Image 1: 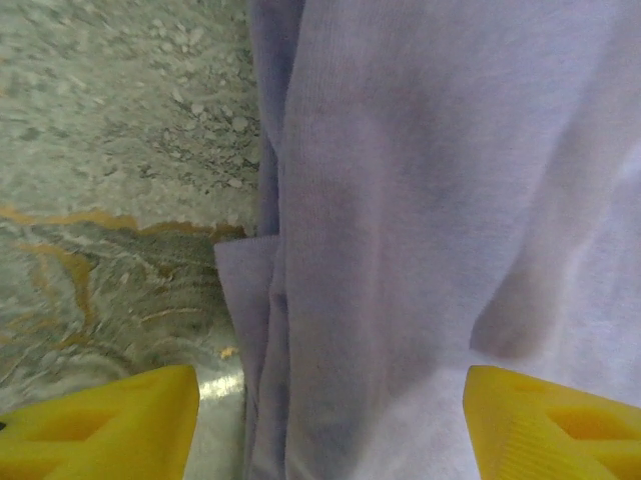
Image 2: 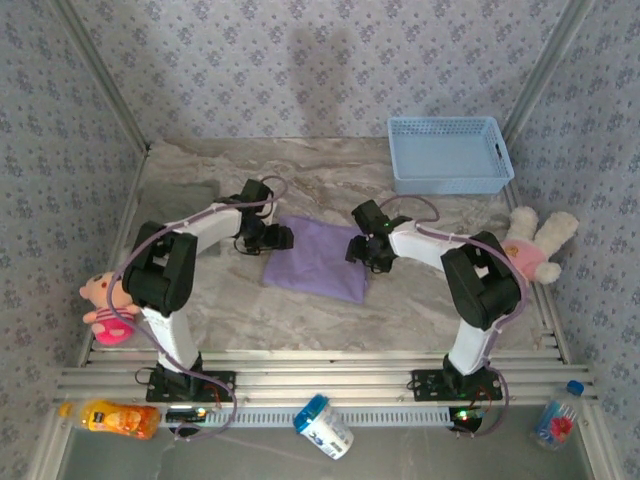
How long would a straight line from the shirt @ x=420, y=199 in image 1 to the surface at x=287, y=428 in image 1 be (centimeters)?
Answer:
around 6.5 cm
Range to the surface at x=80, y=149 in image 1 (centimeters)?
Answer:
around 8.1 cm
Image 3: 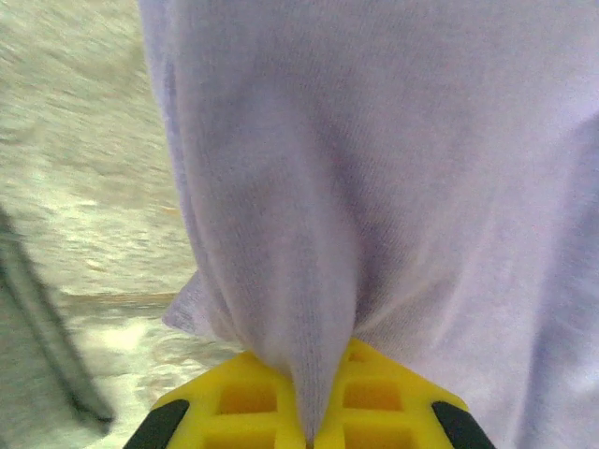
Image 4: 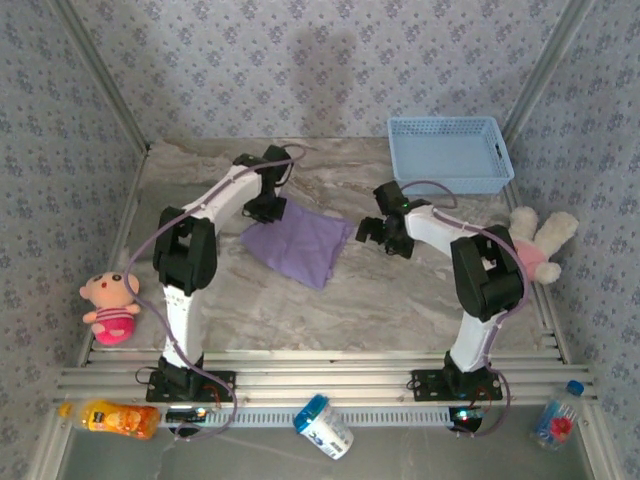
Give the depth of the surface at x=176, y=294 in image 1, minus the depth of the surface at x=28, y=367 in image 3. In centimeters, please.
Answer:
-7.8 cm
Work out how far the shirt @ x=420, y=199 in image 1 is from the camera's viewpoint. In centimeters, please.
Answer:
around 9.4 cm
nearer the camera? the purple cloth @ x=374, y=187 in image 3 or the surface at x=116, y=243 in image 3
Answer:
the purple cloth @ x=374, y=187 in image 3
